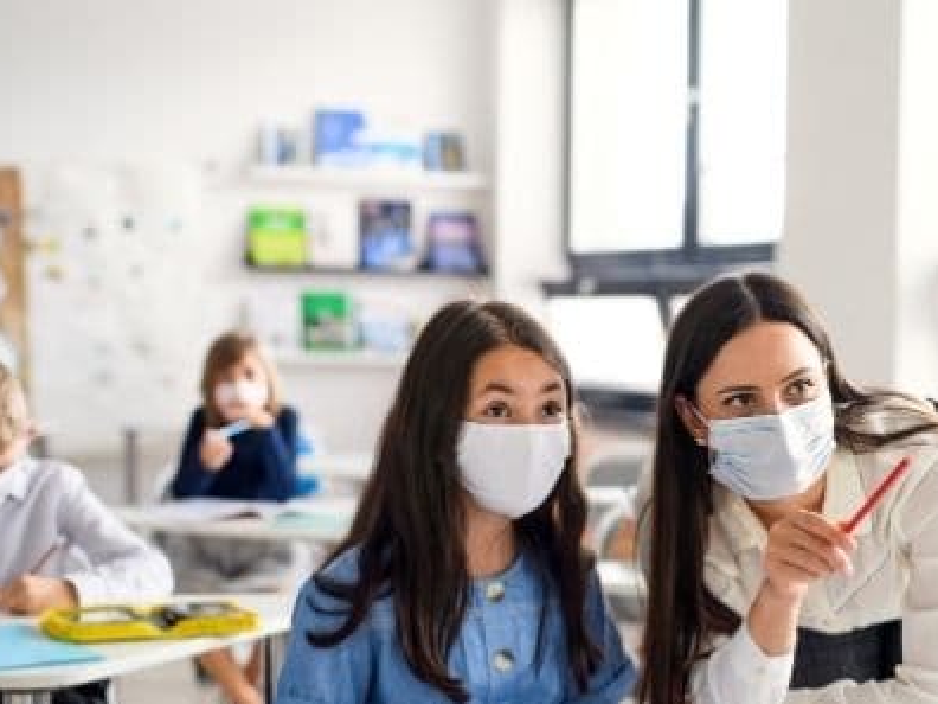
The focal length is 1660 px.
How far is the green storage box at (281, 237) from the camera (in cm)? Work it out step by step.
Opposite edges: (245, 236), (309, 236)
Actual size: about 25.7 cm
Size in pixels = 309 - 245 = 64 px
Depth = focal length * actual size / size in pixels = 1660 * 25.7 / 64 = 666.6 cm
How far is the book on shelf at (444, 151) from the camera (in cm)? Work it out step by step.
Opposite edges: (422, 151), (465, 151)
Actual size: about 17.7 cm
Size in pixels = 465 - 422 = 43 px
Depth = focal length * actual size / size in pixels = 1660 * 17.7 / 43 = 683.3 cm
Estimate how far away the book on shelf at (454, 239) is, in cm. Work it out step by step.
Opposite edges: (420, 265), (488, 265)
Actual size: about 28.1 cm
Size in pixels = 488 - 420 = 68 px
Depth = focal length * actual size / size in pixels = 1660 * 28.1 / 68 = 686.0 cm
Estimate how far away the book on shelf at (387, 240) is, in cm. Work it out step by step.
Opposite edges: (387, 199), (387, 273)
Actual size: about 30.2 cm
Size in pixels = 273 - 199 = 74 px
Depth = focal length * actual size / size in pixels = 1660 * 30.2 / 74 = 677.5 cm
